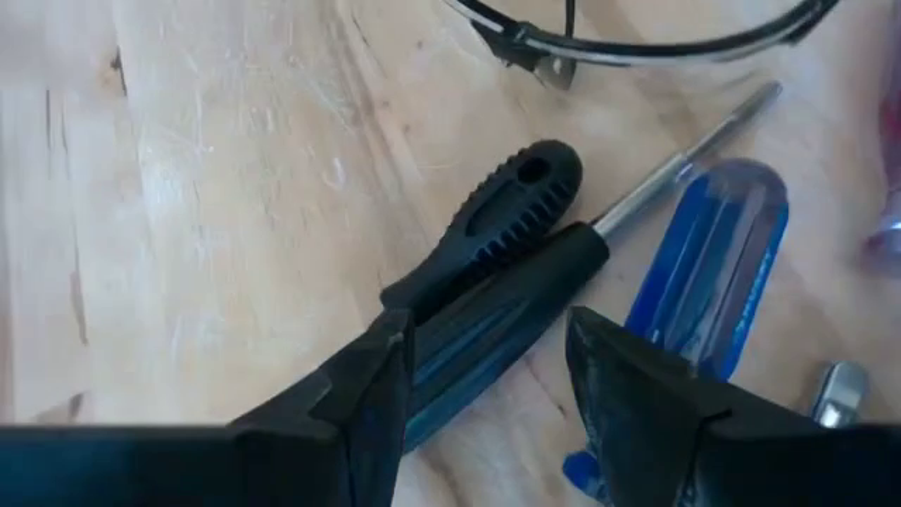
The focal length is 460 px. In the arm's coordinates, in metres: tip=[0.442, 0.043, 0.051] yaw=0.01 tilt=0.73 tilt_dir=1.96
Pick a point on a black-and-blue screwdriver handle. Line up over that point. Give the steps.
Black-and-blue screwdriver handle: at (479, 331)
Going straight down, the gripper lands at: (518, 343)
Gap right in the image: about -0.011 m
Gap up in the image: about 0.003 m
Image right, in the arm's axes = (cos(yaw), sin(yaw)) = (cos(0.01), sin(0.01)) = (1.000, 0.010)
Image up, in the arm's axes = (-sin(yaw), cos(yaw)) = (-0.010, 1.000)
Move = gap right * image right + gap up * image up = -0.011 * (1.000, 0.010) + 0.003 * (-0.010, 1.000) = (-0.011, 0.003) m
Goal = tip + move = (0.442, 0.043) + (-0.011, 0.003) = (0.431, 0.046) m
Length of the move = sqrt((-0.011)^2 + 0.003^2) = 0.011 m
Already lined up (within 0.02 m)? 0.011 < 0.02, so yes
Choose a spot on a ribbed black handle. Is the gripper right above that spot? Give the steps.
Ribbed black handle: at (507, 197)
Going straight down, the gripper lands at: (518, 343)
Gap right in the image: about -0.001 m
Gap up in the image: about 0.046 m
Image right, in the arm's axes = (cos(yaw), sin(yaw)) = (cos(0.01), sin(0.01)) = (1.000, 0.010)
Image up, in the arm's axes = (-sin(yaw), cos(yaw)) = (-0.010, 1.000)
Move = gap right * image right + gap up * image up = -0.001 * (1.000, 0.010) + 0.046 * (-0.010, 1.000) = (-0.001, 0.046) m
Goal = tip + move = (0.442, 0.043) + (-0.001, 0.046) = (0.441, 0.089) m
Length of the move = sqrt((-0.001)^2 + 0.046^2) = 0.046 m
Lined up (within 0.02 m)? 0.046 >= 0.02, so no
